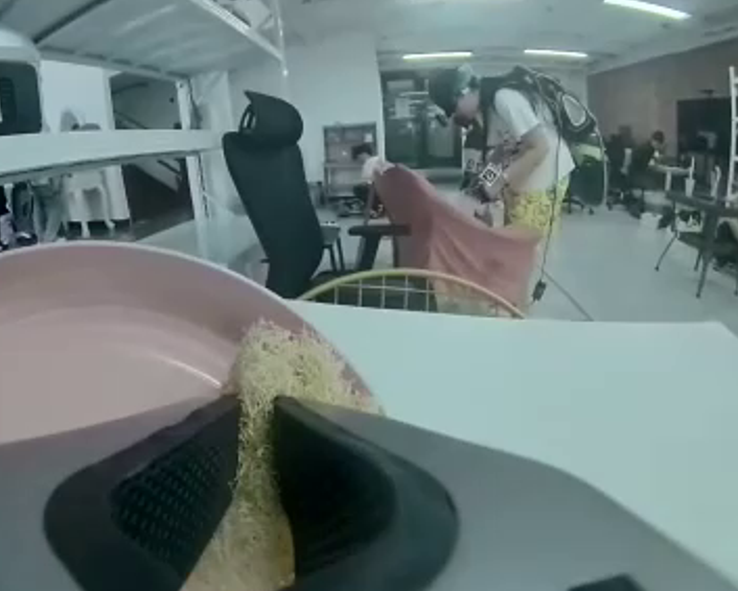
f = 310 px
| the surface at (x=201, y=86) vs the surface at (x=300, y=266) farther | the surface at (x=201, y=86) |
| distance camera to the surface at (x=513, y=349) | 0.33m |
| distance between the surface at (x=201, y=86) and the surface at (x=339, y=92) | 3.60m |
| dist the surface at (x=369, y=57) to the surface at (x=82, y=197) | 4.48m |
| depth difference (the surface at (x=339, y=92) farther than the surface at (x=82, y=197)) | 1.90m |
